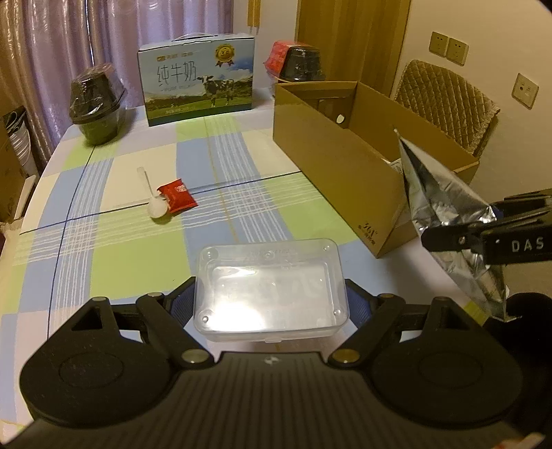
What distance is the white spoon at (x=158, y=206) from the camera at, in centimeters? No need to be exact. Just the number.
38
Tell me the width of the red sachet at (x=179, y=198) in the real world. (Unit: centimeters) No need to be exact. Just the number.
4
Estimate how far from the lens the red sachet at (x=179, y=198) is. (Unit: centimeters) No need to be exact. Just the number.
38
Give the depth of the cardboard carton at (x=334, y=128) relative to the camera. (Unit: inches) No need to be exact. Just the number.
13
